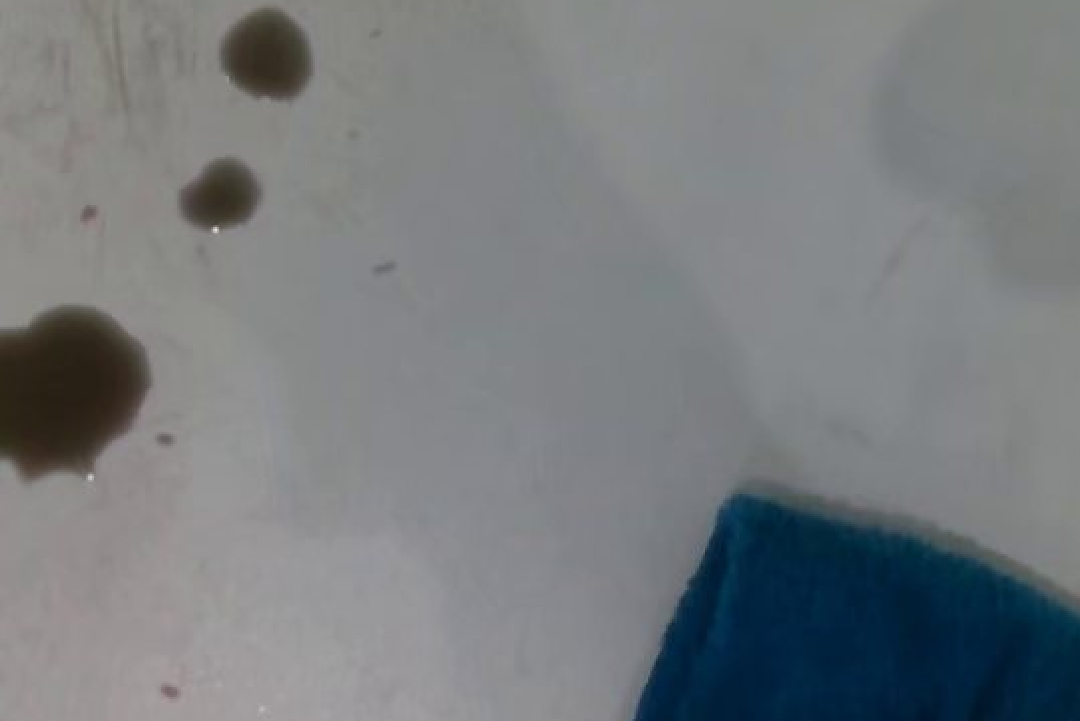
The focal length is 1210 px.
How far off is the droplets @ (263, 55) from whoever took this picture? Looks like 198 mm.
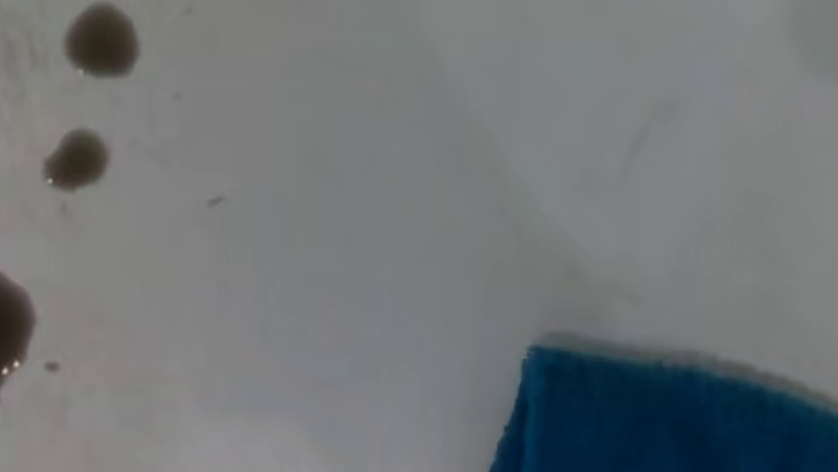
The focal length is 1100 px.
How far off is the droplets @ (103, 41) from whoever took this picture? Looks like 218 mm.
